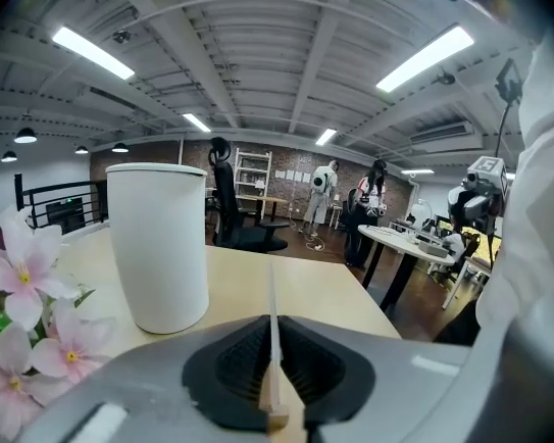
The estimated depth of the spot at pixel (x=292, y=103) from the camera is 2.98 m.
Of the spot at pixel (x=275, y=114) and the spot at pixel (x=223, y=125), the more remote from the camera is the spot at pixel (x=223, y=125).
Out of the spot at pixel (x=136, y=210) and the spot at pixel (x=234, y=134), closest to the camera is the spot at pixel (x=136, y=210).
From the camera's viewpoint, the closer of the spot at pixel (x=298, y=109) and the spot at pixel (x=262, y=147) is the spot at pixel (x=298, y=109).
